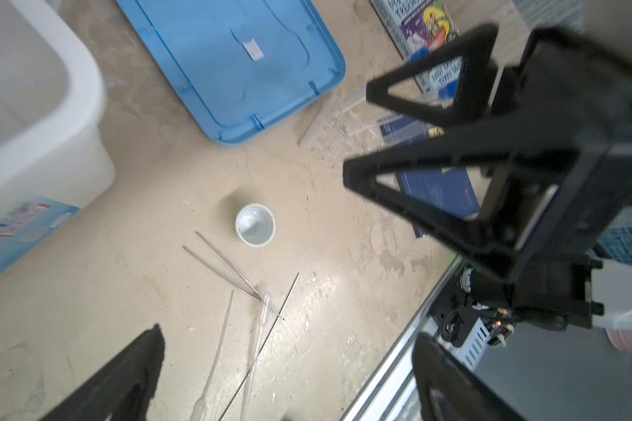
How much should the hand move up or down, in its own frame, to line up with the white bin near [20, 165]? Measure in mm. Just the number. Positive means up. 47
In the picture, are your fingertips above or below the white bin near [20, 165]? below
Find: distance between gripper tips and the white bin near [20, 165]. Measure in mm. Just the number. 136
